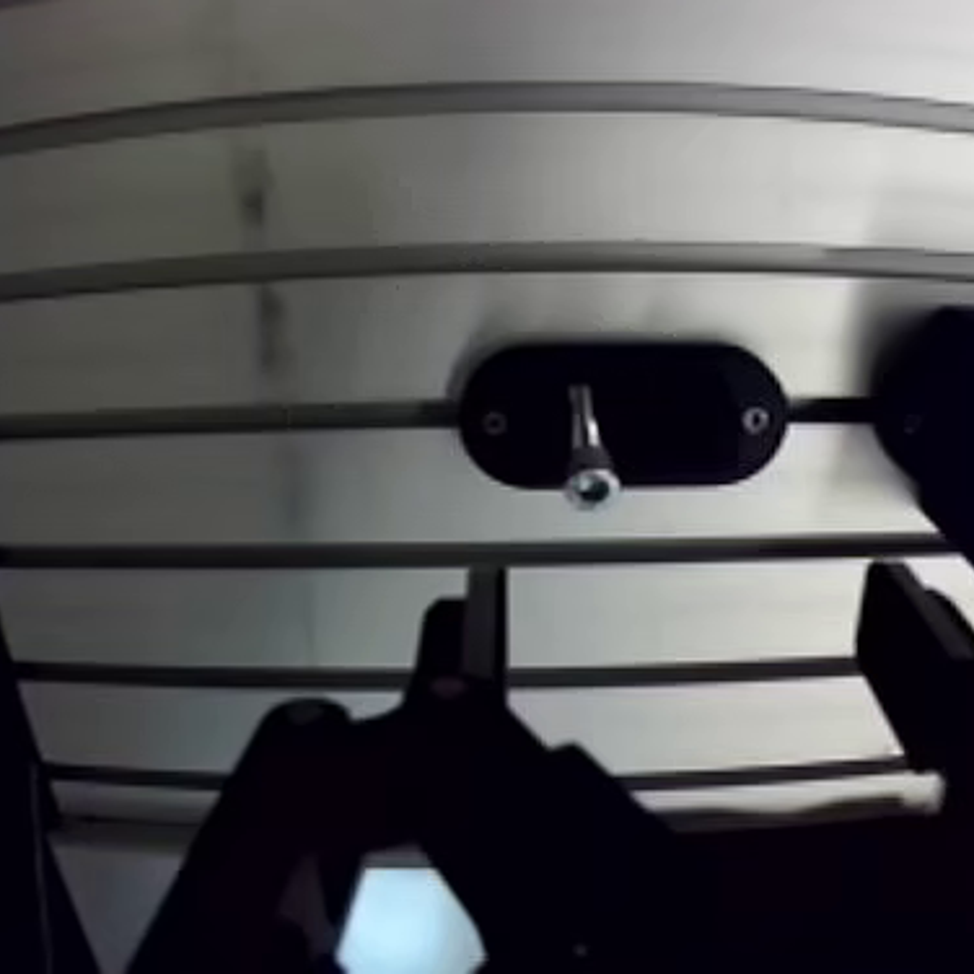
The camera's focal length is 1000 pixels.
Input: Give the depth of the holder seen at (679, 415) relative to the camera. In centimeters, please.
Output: 30.4 centimeters
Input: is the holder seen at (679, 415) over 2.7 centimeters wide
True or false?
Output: true
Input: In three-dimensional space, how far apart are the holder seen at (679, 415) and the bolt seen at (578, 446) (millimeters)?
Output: 46 millimeters
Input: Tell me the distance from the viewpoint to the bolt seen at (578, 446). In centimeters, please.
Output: 27.4 centimeters
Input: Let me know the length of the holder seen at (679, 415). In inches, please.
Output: 4.1 inches
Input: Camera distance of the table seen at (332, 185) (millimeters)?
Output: 290 millimeters
